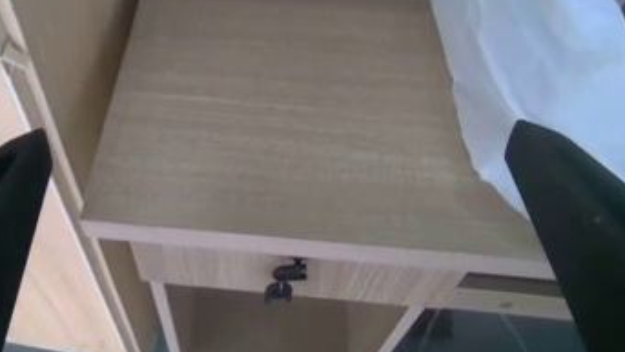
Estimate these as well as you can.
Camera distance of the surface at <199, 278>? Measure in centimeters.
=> around 54.3cm
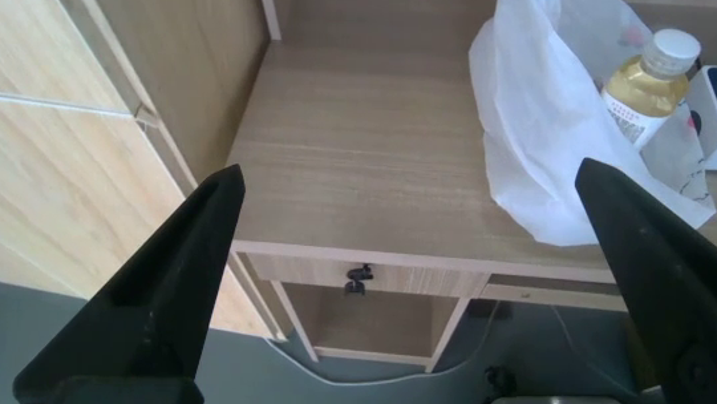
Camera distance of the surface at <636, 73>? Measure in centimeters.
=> around 37.7cm
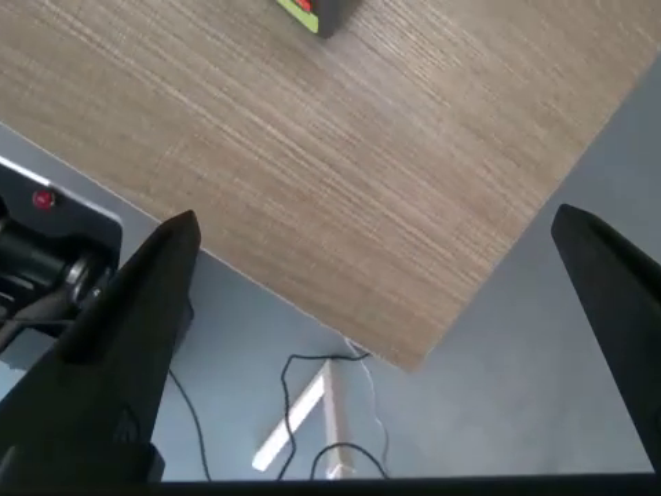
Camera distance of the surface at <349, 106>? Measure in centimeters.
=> around 24.6cm
